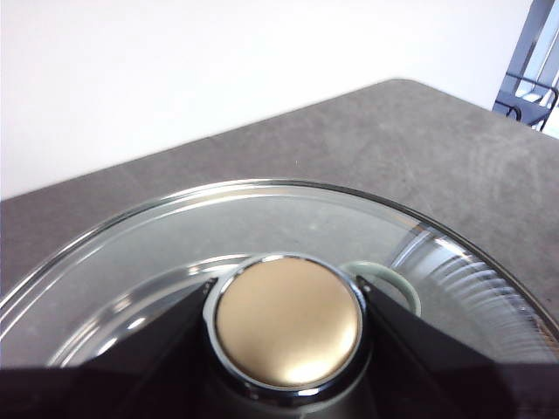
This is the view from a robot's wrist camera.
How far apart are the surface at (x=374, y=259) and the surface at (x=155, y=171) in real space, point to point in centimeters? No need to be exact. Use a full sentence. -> The actual distance between the surface at (x=374, y=259) and the surface at (x=155, y=171) is close to 48 cm.
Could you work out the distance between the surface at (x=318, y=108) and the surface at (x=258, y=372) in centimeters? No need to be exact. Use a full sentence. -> The surface at (x=318, y=108) and the surface at (x=258, y=372) sit about 77 cm from each other.
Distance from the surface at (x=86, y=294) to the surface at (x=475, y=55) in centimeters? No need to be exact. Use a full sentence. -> Measured in 3D, the distance from the surface at (x=475, y=55) to the surface at (x=86, y=294) is 130 cm.
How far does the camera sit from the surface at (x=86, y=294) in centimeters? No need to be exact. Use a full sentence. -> In this image, the depth of the surface at (x=86, y=294) is roughly 17 cm.
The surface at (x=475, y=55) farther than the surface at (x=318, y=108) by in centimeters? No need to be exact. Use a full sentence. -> The camera's distance to the surface at (x=475, y=55) is greater than its distance to the surface at (x=318, y=108) by 37 cm.
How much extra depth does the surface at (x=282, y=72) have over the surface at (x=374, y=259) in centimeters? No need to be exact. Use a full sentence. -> How much farther the surface at (x=282, y=72) is than the surface at (x=374, y=259) from the camera: 54 cm.
